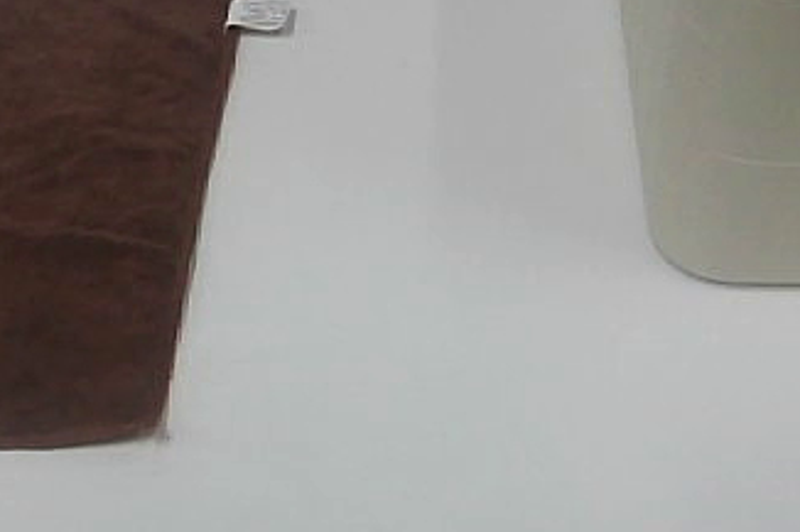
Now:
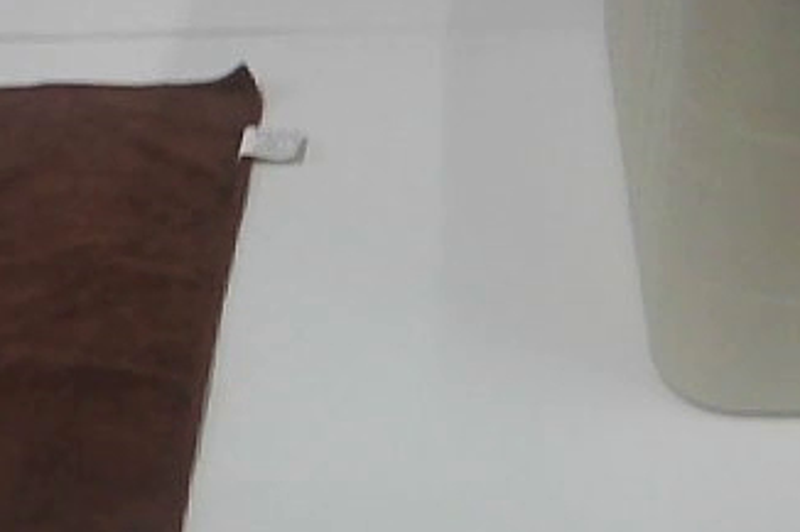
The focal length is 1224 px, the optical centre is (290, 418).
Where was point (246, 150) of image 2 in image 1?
[233, 21]
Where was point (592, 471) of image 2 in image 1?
[583, 342]
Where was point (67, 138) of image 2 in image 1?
[47, 8]
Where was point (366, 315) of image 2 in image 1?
[356, 187]
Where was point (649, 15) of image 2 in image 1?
out of view
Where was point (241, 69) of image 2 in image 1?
out of view
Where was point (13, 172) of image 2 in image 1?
out of view
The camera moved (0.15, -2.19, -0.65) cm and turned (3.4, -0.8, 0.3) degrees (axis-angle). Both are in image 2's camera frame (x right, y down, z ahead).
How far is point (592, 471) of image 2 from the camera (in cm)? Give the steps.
In image 1: (583, 342)
Lens distortion: small
With the camera's turn undone = (583, 342) rotated by (-3.4, 0.8, -0.3) degrees = (600, 413)
Parallax in y = 413 - 471 = -58 px
Pixels from centre = 413 - 418 = -5 px
Depth = (focal length * move down - pixels from centre * move ahead) / parallax = (1224 * (-2.19) - (-5) * (-0.65)) / (-58) = (-2680.56 - 3.25) / (-58) = -2683.81 / (-58) = 46.3 cm
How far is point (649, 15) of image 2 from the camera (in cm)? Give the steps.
In image 1: out of view, so can't triangulate
Depth by eye ~ 47.2 cm
